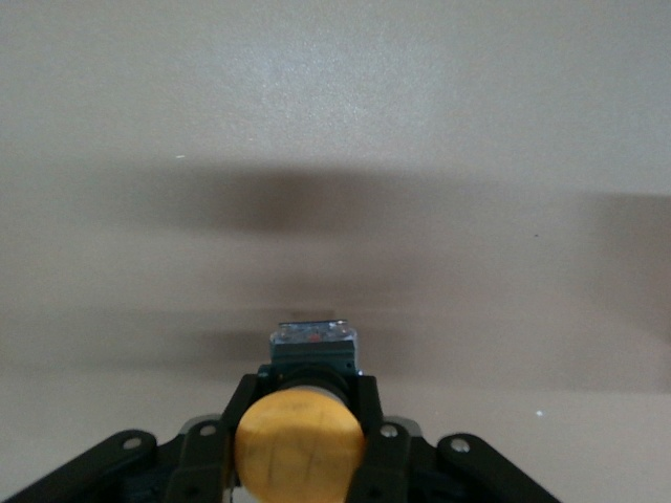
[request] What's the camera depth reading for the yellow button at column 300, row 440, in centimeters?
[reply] About 11.1 cm.
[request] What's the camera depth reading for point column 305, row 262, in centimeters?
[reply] About 20.1 cm.
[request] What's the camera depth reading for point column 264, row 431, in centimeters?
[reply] About 11.2 cm.
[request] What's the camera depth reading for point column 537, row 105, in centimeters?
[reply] About 18.8 cm.
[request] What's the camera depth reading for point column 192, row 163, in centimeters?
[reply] About 18.7 cm.
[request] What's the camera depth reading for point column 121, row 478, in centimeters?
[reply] About 9.9 cm.
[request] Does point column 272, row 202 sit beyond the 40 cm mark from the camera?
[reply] No.
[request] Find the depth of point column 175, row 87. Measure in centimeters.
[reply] About 17.9 cm.
